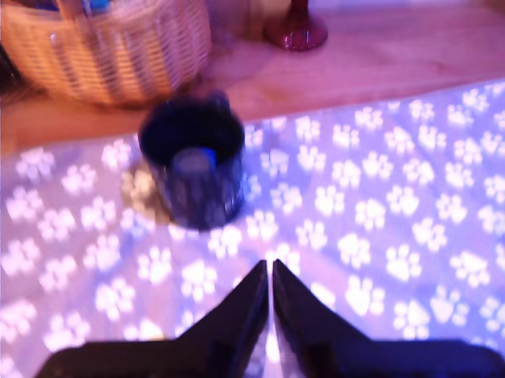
how far away is the cup seen at (x=190, y=137) from the camera in this shot
1: 0.55 meters
2: 0.33 meters
Answer: 2: 0.33 meters
What's the span of the cup seen at (x=190, y=137) along its longest direction?
1: 0.05 meters
2: 0.26 meters
3: 0.56 meters
4: 0.12 meters
Answer: 4: 0.12 meters
Tell me: the basket or the goblet, which is nearer the camera?
1: the goblet
2: the basket
Answer: 2: the basket
Would a ruler show the cup seen at (x=190, y=137) as wider than 0.2 meters?
1: No
2: Yes
Answer: 1: No
